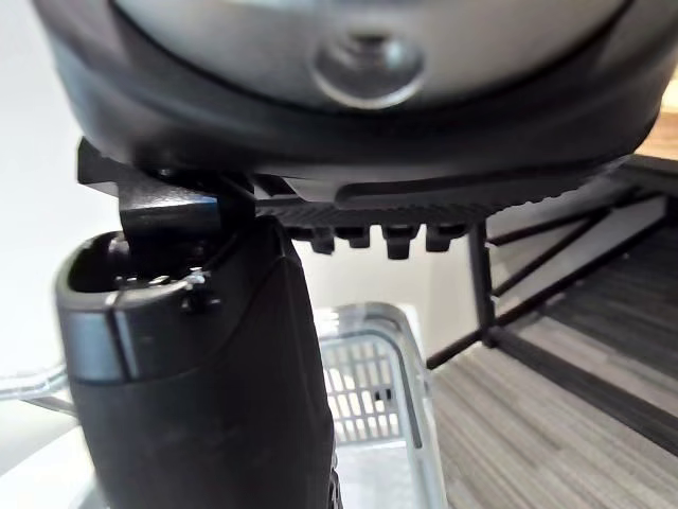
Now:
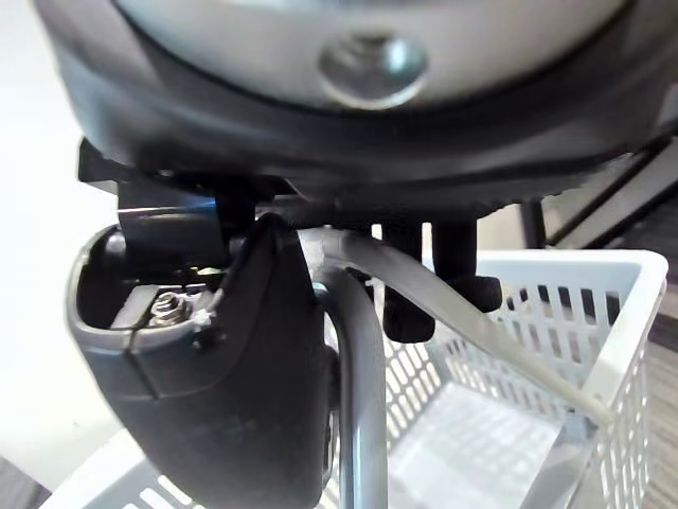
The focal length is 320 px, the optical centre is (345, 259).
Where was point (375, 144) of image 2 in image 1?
on the gripper
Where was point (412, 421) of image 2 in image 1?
hidden
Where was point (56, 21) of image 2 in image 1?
on the gripper
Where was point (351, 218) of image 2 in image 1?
on the gripper
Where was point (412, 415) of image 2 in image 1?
hidden
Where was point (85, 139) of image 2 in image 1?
on the gripper
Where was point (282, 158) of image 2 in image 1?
on the gripper
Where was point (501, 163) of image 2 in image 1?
on the gripper
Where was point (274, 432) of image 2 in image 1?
on the gripper
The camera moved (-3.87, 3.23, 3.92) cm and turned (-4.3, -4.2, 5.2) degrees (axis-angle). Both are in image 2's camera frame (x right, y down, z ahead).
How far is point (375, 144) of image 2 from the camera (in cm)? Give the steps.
Same point in image 1: it moves with the camera, so can't triangulate
Depth by eye ≈ 5.1 cm
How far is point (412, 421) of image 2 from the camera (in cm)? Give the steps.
Same point in image 1: hidden, so can't triangulate
Depth by eye ≈ 40.3 cm
